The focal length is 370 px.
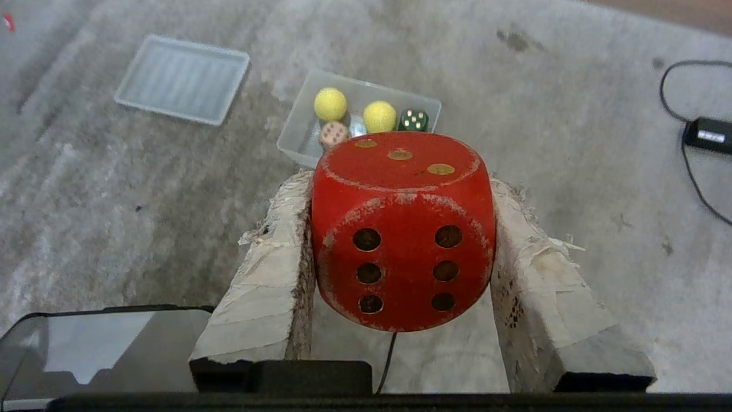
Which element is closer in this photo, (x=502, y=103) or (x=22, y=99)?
(x=502, y=103)

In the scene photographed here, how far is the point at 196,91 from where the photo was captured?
31.17 inches

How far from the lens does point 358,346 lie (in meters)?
0.62

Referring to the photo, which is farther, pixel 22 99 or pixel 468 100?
pixel 22 99

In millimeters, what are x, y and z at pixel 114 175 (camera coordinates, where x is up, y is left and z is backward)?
(68, 520, -751)

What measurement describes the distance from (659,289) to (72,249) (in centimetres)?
108.5

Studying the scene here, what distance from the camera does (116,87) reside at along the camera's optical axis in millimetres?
815

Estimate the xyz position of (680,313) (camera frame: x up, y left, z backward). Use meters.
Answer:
(-0.177, -0.531, -0.611)

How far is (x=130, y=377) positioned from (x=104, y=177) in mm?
516

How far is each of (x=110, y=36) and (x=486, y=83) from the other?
34.32 inches

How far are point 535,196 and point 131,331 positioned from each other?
653 mm

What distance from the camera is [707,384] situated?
0.58m

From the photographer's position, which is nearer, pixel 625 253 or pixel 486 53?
pixel 625 253

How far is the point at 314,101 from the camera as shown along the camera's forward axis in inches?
29.55

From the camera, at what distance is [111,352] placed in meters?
0.41

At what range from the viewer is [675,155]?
2.238 feet

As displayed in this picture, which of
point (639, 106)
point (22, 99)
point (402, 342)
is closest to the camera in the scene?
point (402, 342)

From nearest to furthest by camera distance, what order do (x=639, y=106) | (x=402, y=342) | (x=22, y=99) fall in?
(x=402, y=342) < (x=639, y=106) < (x=22, y=99)

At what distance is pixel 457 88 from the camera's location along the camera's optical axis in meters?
0.75

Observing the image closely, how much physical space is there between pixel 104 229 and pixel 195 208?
18.7 centimetres

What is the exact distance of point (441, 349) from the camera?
608mm

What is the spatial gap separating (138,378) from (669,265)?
0.82 meters

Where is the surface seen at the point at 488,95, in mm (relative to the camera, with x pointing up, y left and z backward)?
(229, -245, -737)
